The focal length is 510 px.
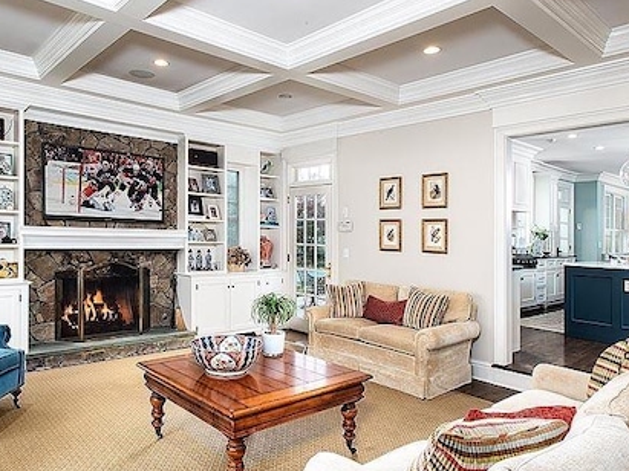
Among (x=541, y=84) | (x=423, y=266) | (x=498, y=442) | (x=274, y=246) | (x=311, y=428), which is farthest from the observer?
(x=274, y=246)

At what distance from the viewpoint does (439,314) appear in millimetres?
4864

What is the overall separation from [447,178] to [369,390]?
2285 millimetres

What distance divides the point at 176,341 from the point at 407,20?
418 cm

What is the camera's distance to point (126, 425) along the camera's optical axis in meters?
3.42

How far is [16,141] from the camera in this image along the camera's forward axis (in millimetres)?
4810

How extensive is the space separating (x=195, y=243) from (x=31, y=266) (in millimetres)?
1896

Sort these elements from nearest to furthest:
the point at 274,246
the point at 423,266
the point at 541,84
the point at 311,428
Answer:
the point at 311,428 < the point at 541,84 < the point at 423,266 < the point at 274,246

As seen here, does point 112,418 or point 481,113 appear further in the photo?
point 481,113

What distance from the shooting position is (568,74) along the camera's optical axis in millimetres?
4422

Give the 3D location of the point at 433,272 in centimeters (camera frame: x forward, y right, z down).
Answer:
(542, 123, 39)

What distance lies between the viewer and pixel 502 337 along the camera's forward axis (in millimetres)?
4936

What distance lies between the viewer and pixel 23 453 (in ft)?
9.58

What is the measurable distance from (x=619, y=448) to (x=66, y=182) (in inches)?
211

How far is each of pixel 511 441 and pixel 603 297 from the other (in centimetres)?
580

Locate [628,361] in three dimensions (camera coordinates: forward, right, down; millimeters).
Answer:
(2403, 1396, 568)

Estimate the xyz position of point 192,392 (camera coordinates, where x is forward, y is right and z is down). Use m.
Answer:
(2.77, -0.69, 0.88)

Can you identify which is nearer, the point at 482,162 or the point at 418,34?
the point at 418,34

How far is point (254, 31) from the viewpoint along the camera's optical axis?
12.7 feet

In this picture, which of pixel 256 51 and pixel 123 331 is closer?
pixel 256 51

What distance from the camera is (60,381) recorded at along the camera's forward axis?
4362mm

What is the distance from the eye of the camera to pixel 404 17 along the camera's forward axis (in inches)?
134

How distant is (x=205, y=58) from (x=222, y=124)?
1877 millimetres
